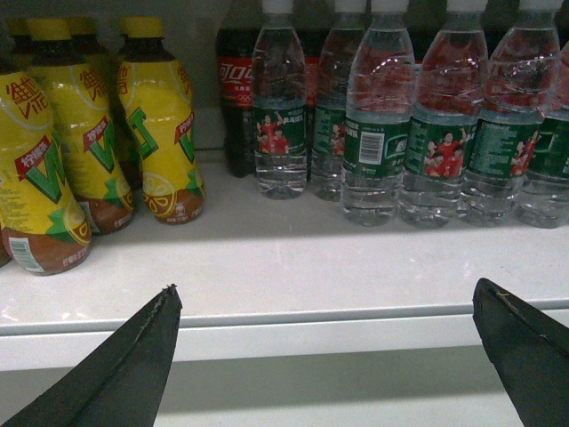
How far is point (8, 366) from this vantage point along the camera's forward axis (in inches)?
11.07

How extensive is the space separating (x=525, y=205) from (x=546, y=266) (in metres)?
0.082

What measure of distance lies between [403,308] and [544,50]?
0.255m

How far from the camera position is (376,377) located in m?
0.510

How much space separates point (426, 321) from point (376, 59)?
0.766ft

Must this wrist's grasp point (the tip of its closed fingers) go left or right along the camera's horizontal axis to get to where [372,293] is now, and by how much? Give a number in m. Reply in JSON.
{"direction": "right", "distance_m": 0.060}

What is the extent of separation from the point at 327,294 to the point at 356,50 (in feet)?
0.797

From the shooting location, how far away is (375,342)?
295mm

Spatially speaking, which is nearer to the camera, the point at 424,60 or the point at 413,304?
the point at 413,304

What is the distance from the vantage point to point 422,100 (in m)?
0.336

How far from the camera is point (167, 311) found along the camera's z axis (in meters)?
0.090

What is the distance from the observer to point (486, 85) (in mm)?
330

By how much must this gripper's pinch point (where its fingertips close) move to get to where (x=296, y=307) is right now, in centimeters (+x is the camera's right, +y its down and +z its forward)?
(-0.5, 4.7, 19.4)

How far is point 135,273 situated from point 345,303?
0.635ft

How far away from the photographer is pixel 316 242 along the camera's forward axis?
1.235 feet

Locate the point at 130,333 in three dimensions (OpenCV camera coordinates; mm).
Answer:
(-35, 24, 78)

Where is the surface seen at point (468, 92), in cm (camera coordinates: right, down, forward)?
(15.7, -11.7, 31.8)

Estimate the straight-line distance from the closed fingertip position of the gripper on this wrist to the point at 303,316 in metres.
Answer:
0.197

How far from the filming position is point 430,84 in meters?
0.326

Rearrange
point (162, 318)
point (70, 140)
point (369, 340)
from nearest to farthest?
point (162, 318)
point (369, 340)
point (70, 140)

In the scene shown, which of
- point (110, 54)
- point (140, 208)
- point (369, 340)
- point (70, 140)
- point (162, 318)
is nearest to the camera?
point (162, 318)

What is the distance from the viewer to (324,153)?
16.95 inches

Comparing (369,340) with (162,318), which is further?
(369,340)

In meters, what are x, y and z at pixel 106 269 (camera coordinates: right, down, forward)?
(-0.175, 0.044, 0.336)

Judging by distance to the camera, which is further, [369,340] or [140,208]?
[140,208]

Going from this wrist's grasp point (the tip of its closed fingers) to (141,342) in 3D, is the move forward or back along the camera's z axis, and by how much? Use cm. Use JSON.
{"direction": "back", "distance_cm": 2.4}

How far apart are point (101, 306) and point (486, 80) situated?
39.3cm
